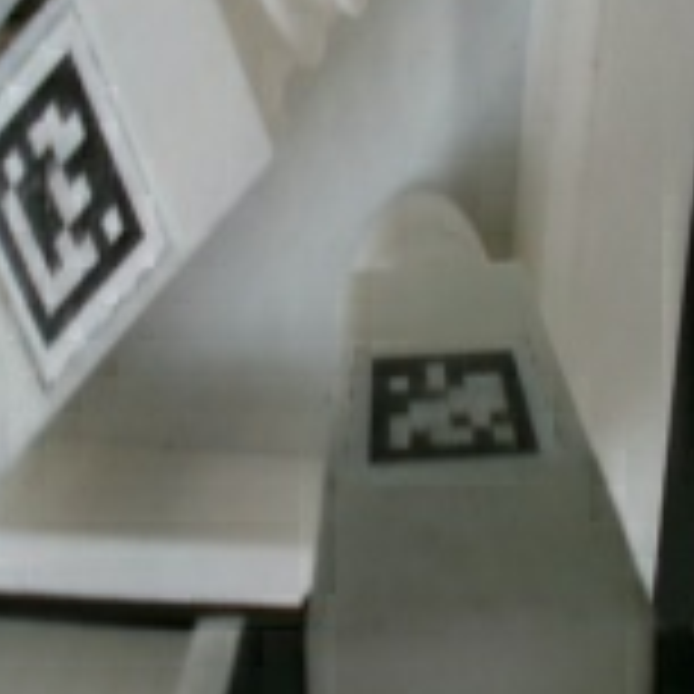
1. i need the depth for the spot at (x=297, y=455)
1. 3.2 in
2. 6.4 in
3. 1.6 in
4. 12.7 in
2
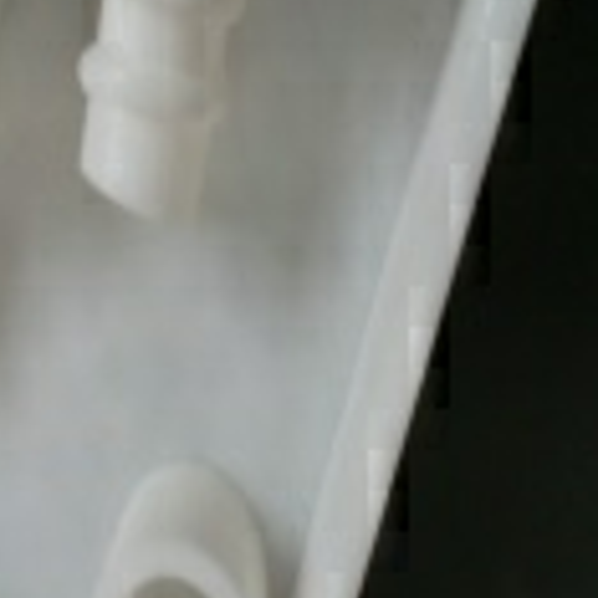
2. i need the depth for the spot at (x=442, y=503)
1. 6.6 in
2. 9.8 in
1
